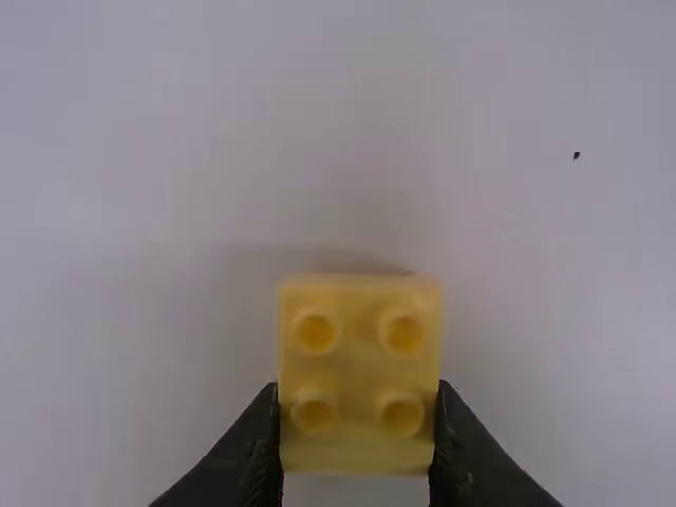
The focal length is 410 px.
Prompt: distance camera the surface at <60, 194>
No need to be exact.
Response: 10 cm

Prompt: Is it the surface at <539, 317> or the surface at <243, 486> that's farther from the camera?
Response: The surface at <539, 317>

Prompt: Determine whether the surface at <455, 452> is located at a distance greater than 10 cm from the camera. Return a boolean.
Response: False

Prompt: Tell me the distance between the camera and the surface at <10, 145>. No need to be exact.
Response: 10 cm

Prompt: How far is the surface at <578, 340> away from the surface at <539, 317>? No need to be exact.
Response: 1 cm

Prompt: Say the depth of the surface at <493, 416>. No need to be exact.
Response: 10 cm

